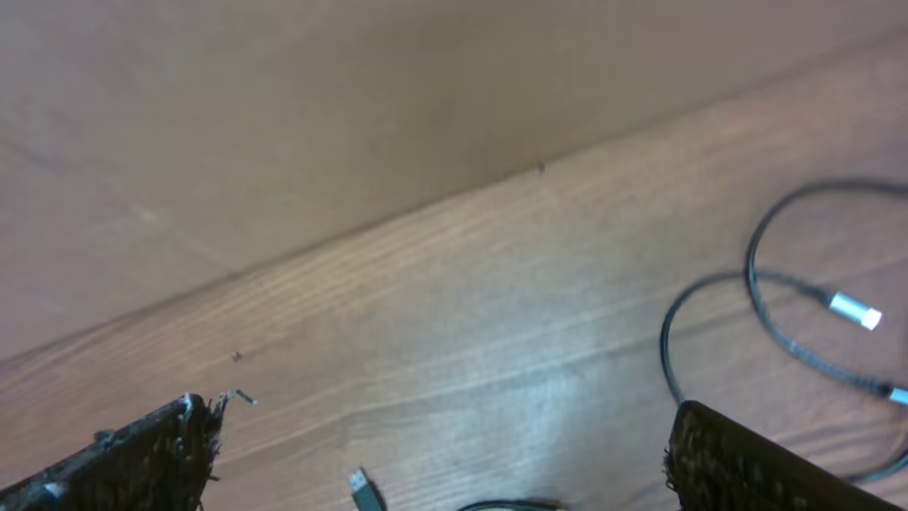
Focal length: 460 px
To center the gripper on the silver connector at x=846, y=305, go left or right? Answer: right
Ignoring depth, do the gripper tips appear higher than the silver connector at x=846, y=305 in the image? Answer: no
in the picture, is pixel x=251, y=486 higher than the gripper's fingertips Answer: no
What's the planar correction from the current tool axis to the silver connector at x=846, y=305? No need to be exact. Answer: 267 millimetres right, 89 millimetres down
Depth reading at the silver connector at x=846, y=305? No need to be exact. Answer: 308 millimetres
